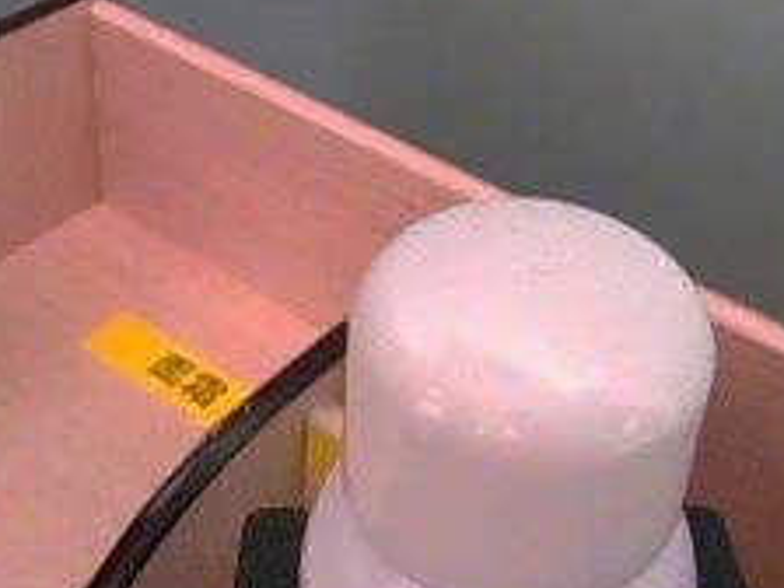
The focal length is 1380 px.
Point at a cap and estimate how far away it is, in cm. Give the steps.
Pixel: (533, 344)
Opposite edges: (346, 398), (703, 412)
Size in pixels = √((703 - 346)² + (412 - 398)²) = 357 px
True size ≈ 3.3 cm
Depth = focal length · true size / size in pixels = 1380 · 3.3 / 357 = 12.8 cm
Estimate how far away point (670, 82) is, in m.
0.335
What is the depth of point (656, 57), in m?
0.335
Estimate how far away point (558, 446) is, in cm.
11.7
